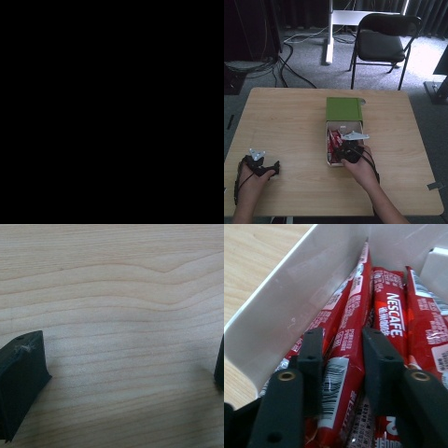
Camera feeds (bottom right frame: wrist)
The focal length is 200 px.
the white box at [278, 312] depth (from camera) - 0.102 m
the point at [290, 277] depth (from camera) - 0.101 m
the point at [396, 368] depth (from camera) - 0.071 m
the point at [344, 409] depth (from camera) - 0.076 m
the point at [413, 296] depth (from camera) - 0.123 m
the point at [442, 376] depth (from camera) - 0.083 m
